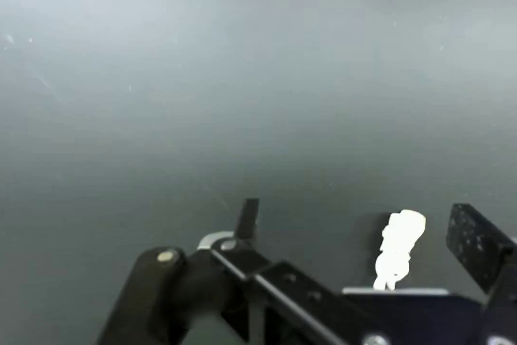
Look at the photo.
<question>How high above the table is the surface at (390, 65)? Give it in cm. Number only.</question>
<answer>0</answer>
